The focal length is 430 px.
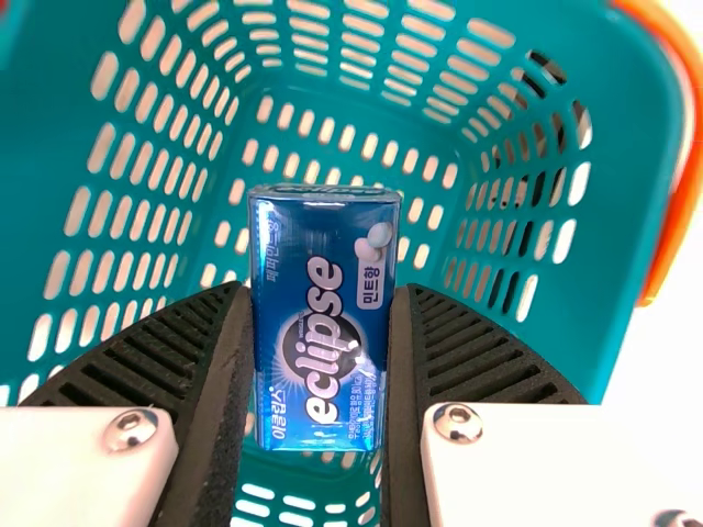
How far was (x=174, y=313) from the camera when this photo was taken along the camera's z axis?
108 millimetres

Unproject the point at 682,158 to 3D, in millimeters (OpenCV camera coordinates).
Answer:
(127, -38, 163)

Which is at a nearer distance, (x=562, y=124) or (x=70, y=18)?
(x=70, y=18)

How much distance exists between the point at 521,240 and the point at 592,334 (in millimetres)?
85

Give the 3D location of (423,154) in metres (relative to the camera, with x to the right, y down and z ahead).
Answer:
(0.060, -0.086, 0.358)

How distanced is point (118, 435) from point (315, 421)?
0.068 meters

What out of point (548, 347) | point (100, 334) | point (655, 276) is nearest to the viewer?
point (655, 276)

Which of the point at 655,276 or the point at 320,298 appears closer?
the point at 320,298

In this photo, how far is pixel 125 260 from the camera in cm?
26.4

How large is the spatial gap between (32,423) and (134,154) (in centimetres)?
20.3

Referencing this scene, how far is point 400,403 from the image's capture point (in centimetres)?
8.1

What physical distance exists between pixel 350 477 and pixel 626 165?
12.32 inches

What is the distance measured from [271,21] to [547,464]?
0.284 m

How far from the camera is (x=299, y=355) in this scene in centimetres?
11.9

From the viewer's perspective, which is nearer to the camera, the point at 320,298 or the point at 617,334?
the point at 320,298

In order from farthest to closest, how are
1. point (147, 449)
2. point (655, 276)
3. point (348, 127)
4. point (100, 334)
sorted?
1. point (348, 127)
2. point (100, 334)
3. point (655, 276)
4. point (147, 449)

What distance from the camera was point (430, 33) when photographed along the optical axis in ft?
0.785

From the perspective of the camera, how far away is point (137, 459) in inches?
2.40

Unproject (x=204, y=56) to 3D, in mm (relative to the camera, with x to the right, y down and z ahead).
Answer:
(-92, -125, 266)

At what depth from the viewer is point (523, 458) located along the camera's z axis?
0.201 ft

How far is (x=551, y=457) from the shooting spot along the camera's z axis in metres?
0.061

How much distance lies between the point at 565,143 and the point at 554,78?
3.4 cm

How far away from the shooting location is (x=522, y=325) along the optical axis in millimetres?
217
